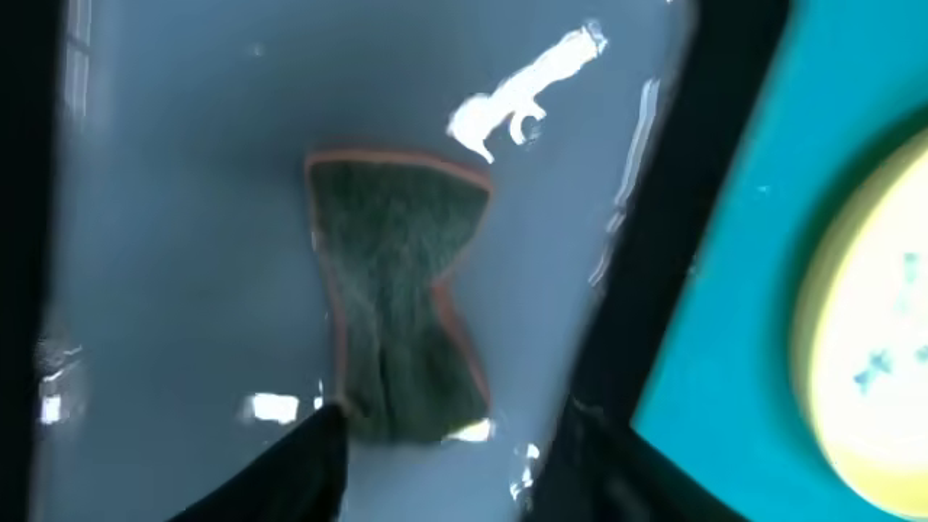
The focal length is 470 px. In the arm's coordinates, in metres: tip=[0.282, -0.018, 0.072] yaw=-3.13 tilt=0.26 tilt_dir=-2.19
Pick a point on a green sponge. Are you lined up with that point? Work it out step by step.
Green sponge: at (392, 313)
Spot straight below the gripper: (435, 327)
Offset right in the image ≈ -0.013 m
Offset up in the image ≈ 0.006 m
Image right, in the arm's axes = (cos(yaw), sin(yaw)) = (cos(-3.13), sin(-3.13)) = (-1.000, -0.012)
Image up, in the arm's axes = (-sin(yaw), cos(yaw)) = (0.012, -1.000)
Move = offset right × image right + offset up × image up = -0.013 × (-1.000, -0.012) + 0.006 × (0.012, -1.000) = (0.013, -0.006) m
Target = tip + move = (0.282, -0.018) + (0.013, -0.006) = (0.295, -0.024) m
Distance to move = √(0.013² + (-0.006)²) = 0.014 m
Lined up (within 0.02 m)? 0.014 < 0.02, so yes
